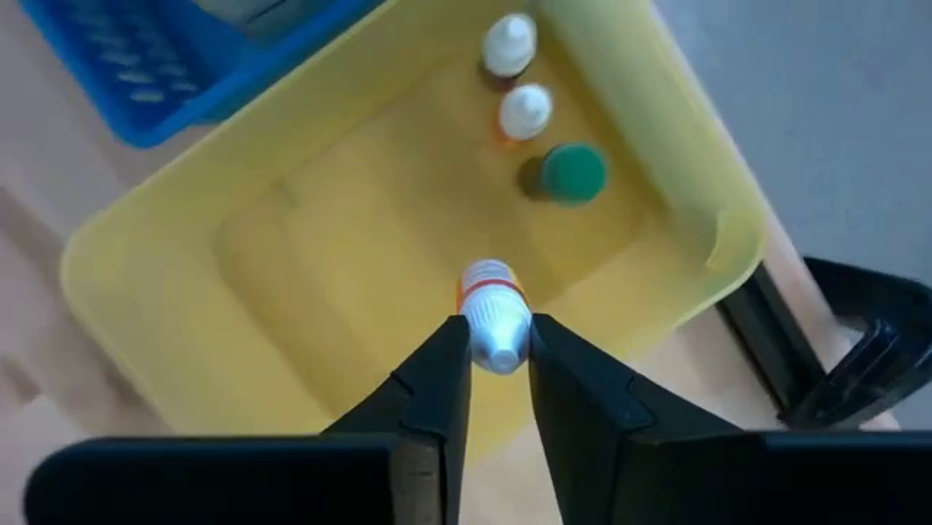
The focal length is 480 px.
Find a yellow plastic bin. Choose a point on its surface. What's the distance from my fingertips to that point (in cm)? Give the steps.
Where the fingertips would meet: at (508, 342), depth ≈ 10.9 cm
Yellow plastic bin: at (162, 236), depth ≈ 16.7 cm
Ahead = object depth - fingertip depth = 16.7 - 10.9 = 5.8 cm
Right of the fingertips ≈ -11.7 cm
Down from the fingertips ≈ -2.7 cm
Distance = √(ahead² + right² + down²) = √(5.8² + (-11.7)² + (-2.7)²) = 13.3 cm
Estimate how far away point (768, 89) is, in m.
1.017
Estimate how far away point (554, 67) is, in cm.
19.4
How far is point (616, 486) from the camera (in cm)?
6.2
